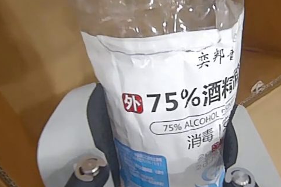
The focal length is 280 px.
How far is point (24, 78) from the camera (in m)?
0.32
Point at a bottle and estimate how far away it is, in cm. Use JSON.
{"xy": [162, 34], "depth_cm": 8.7}
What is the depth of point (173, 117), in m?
0.10
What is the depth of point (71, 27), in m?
0.33
